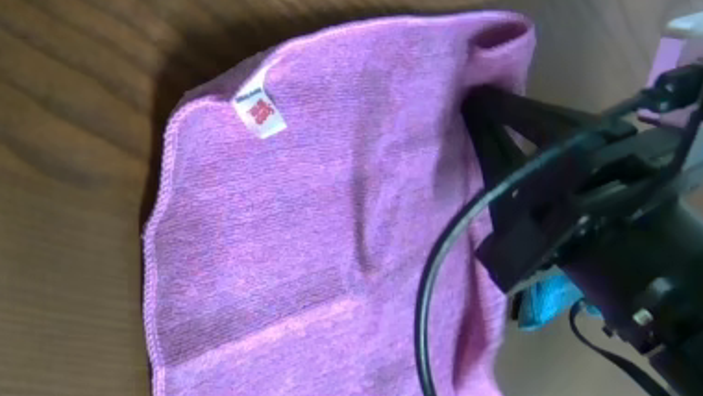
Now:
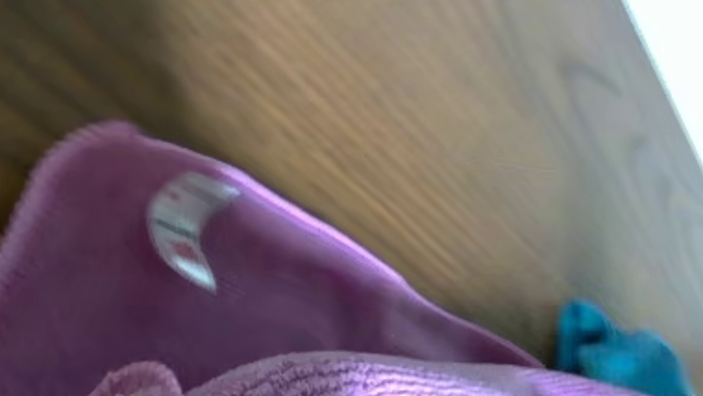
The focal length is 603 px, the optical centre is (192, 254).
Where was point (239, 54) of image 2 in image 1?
[300, 0]
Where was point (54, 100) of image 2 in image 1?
[169, 65]
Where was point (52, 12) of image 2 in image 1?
out of view
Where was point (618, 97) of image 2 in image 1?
out of view
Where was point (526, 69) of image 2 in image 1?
out of view
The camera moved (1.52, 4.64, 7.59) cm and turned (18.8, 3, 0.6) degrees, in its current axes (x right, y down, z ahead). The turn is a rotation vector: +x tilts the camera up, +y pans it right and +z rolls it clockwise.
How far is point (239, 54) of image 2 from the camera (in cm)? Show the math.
Match in image 1: (300, 0)
Lens distortion: small
Without the rotation = (300, 0) rotated by (-18.8, -3, -0.6) degrees = (259, 212)
Parallax in y = 212 - 54 = 158 px
Pixels from centre = 212 - 254 = -42 px
Depth = (focal length * move down - pixels from centre * move ahead) / parallax = (603 * 4.64 - (-42) * 7.59) / 158 = (2797.92 - (-318.78)) / 158 = 3116.7 / 158 = 19.7 cm
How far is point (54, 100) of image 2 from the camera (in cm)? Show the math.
Match in image 1: (169, 65)
Lens distortion: small
Without the rotation = (169, 65) rotated by (-18.8, -3, -0.6) degrees = (138, 269)
Parallax in y = 269 - 100 = 169 px
Pixels from centre = 269 - 254 = 15 px
Depth = (focal length * move down - pixels from centre * move ahead) / parallax = (603 * 4.64 - 15 * 7.59) / 169 = (2797.92 - 113.85) / 169 = 2684.07 / 169 = 15.9 cm
